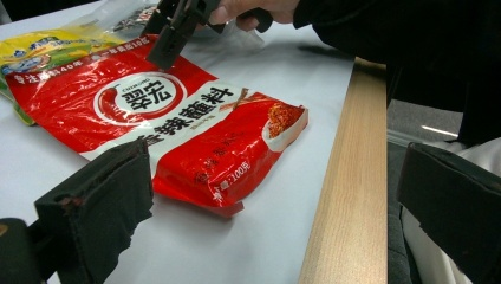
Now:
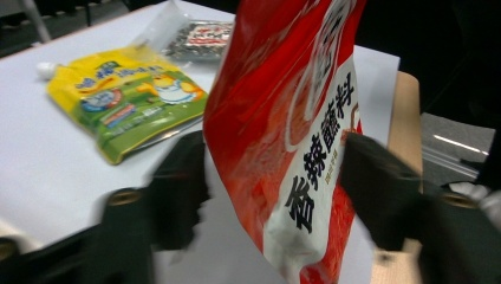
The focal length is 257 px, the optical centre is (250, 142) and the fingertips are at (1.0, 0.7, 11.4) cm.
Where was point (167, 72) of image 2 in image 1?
[109, 43]
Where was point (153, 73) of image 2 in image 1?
[93, 43]
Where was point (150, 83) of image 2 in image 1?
[86, 50]
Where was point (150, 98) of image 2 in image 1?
[78, 59]
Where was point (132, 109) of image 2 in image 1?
[55, 67]
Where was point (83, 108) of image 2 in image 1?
[2, 72]
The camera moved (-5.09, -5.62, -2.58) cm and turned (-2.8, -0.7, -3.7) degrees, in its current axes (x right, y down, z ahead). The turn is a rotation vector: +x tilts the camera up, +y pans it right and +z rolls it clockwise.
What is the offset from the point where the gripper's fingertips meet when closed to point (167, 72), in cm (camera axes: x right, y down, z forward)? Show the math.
Match in image 1: (109, 43)
Lens distortion: small
Corrected for the turn = (109, 43) rotated by (2.8, 0.7, 3.7) degrees = (117, 20)
Disparity in y = 20 - 72 = -52 px
Pixels from centre = 20 - 142 = -122 px
Depth = (focal length * move down - pixels from centre * move ahead) / disparity = (257 * (-5.62) - (-122) * (-2.58)) / (-52) = (-1444.34 - 314.76) / (-52) = -1759.1 / (-52) = 33.8 cm
Right of the camera = (x - centre x) * depth / focal length = (167 - 250) * 33.8 / 257 = -10.9 cm
Down from the camera = (y - centre y) * depth / focal length = (72 - 142) * 33.8 / 257 = -9.2 cm
From the fingertips = (right, down, depth) - fingertips = (-10.9, -9.2, 33.8) - (1.0, 0.7, 11.4) = (-11.9, -9.9, 22.4) cm
Is that point where the fingertips would close? no
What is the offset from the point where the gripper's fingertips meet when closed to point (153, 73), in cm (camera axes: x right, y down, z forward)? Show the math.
Match in image 1: (93, 43)
Lens distortion: small
Corrected for the turn = (93, 43) rotated by (2.8, 0.7, 3.7) degrees = (101, 19)
Disparity in y = 19 - 73 = -54 px
Pixels from centre = 19 - 142 = -123 px
Depth = (focal length * move down - pixels from centre * move ahead) / disparity = (257 * (-5.62) - (-123) * (-2.58)) / (-54) = (-1444.34 - 317.34) / (-54) = -1761.68 / (-54) = 32.6 cm
Right of the camera = (x - centre x) * depth / focal length = (153 - 250) * 32.6 / 257 = -12.3 cm
Down from the camera = (y - centre y) * depth / focal length = (73 - 142) * 32.6 / 257 = -8.8 cm
From the fingertips = (right, down, depth) - fingertips = (-12.3, -8.8, 32.6) - (1.0, 0.7, 11.4) = (-13.3, -9.5, 21.2) cm
Is that point where the fingertips would close? no
